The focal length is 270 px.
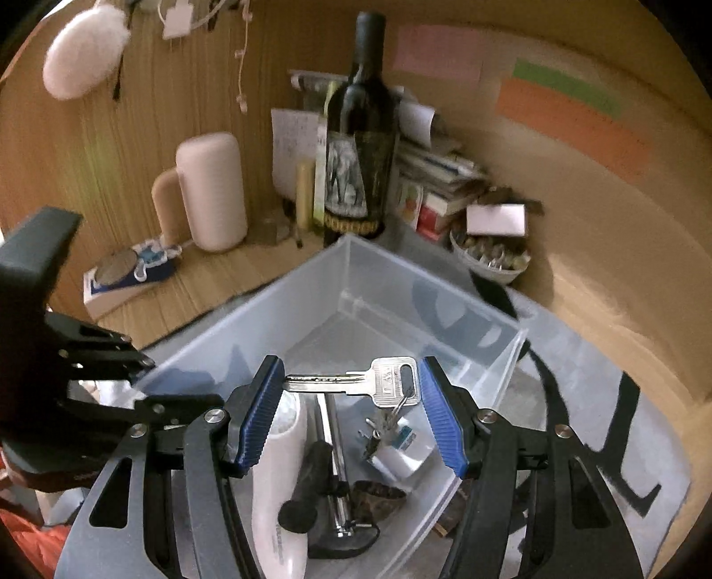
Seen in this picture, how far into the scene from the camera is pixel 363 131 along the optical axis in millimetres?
224

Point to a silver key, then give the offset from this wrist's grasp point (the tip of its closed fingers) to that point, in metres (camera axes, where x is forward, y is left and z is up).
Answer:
(356, 381), offset (-0.013, -0.002, -0.001)

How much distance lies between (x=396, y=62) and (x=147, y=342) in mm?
515

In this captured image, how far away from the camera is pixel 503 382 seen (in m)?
0.14

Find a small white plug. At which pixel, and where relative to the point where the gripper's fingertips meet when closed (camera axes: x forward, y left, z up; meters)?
[401, 454], offset (0.008, -0.029, -0.055)

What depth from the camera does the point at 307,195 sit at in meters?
0.35

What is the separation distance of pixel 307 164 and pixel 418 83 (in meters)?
0.22

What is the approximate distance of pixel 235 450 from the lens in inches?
2.43

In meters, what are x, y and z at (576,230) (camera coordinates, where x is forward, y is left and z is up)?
(0.252, -0.286, 0.083)

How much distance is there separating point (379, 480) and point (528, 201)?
31.0cm

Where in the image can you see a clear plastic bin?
(312,294)

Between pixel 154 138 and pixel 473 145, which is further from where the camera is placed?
pixel 473 145

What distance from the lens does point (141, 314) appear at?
256 millimetres

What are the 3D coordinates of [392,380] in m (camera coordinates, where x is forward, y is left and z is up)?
(0.115, -0.019, -0.037)

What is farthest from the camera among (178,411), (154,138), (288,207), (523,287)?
(288,207)

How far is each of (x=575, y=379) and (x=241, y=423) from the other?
0.31 metres

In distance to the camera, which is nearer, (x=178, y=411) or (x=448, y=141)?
(x=178, y=411)

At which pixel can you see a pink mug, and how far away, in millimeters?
(209, 192), 280 millimeters

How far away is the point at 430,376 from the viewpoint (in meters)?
0.10

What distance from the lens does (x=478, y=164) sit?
0.32m

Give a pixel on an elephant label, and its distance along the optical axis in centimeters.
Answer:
(356, 147), 23.2 centimeters

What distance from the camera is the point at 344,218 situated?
0.945 feet
